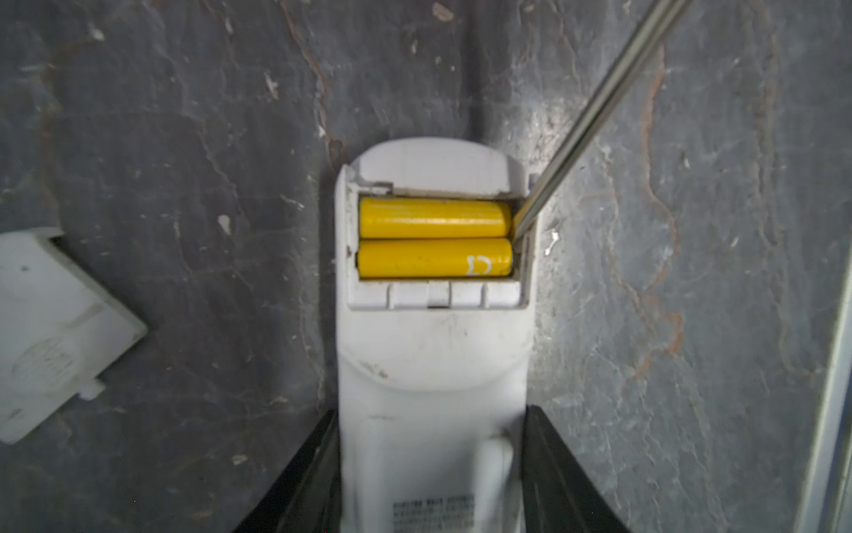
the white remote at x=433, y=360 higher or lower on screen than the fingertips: higher
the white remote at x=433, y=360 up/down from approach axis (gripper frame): up: 0.029 m
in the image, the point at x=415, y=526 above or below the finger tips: below
